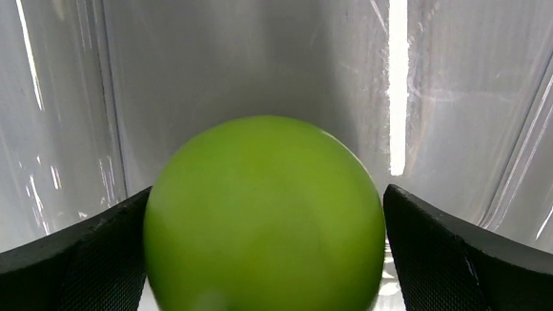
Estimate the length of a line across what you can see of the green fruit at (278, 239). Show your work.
Physical size ≈ 7.4 cm
Edges: (144, 239), (383, 239)
Size in pixels = 383 - 144 = 239 px
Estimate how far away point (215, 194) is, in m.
0.10
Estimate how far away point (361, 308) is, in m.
0.11
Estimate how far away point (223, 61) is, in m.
0.14
